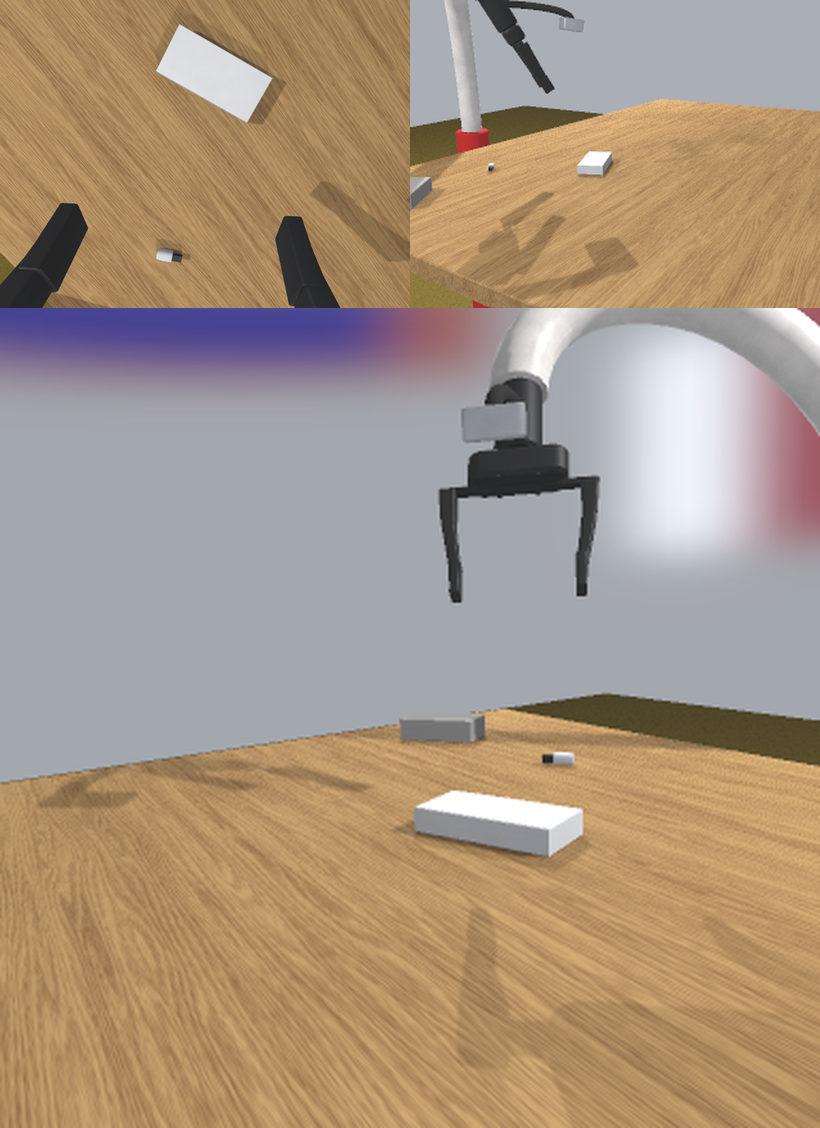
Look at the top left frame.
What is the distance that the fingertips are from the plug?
Something like 8.1 inches.
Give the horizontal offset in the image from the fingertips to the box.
0.6 inches right, more or less.
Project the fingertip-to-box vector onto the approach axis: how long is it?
The box is 7.3 inches ahead.
